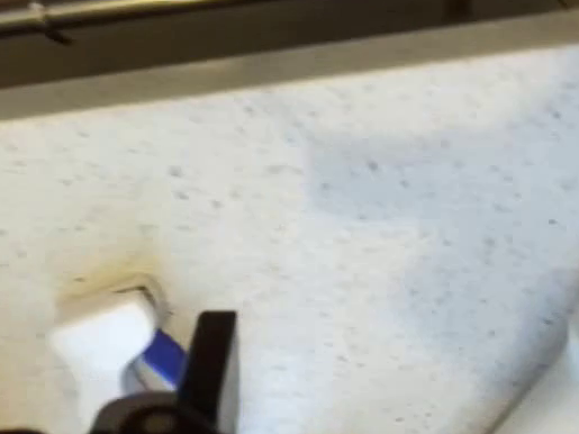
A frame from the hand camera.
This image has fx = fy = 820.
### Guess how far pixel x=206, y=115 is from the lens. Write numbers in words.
Thirty centimetres.

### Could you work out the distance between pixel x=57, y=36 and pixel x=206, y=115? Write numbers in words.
Ten centimetres.

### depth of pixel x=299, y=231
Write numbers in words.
Thirty-three centimetres.

